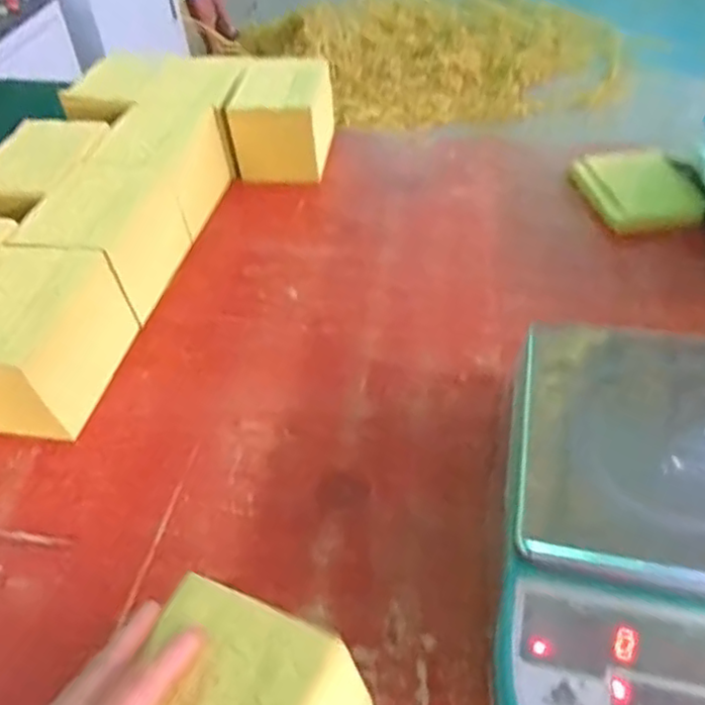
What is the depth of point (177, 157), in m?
0.83
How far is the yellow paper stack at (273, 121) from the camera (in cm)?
97.0
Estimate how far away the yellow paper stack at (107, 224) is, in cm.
77.1
